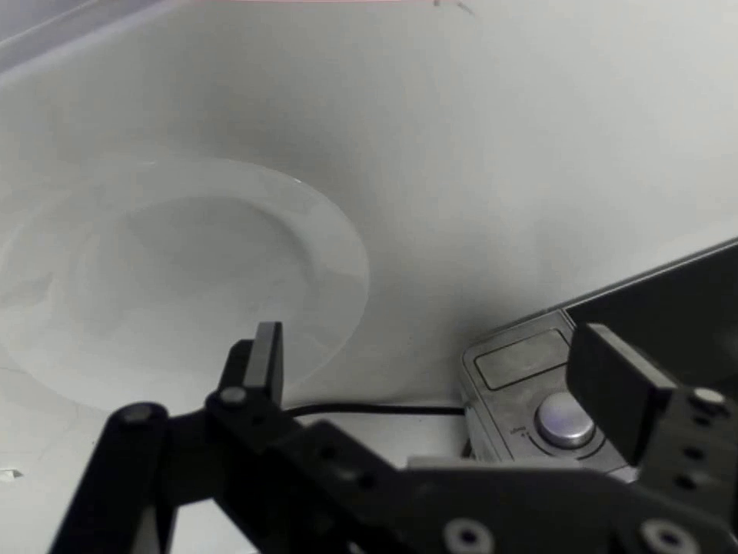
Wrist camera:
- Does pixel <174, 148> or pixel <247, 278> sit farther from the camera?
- pixel <247, 278>
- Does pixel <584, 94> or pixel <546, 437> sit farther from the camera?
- pixel <546, 437>
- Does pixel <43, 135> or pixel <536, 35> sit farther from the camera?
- pixel <536, 35>
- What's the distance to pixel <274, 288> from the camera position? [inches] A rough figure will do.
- 12 inches
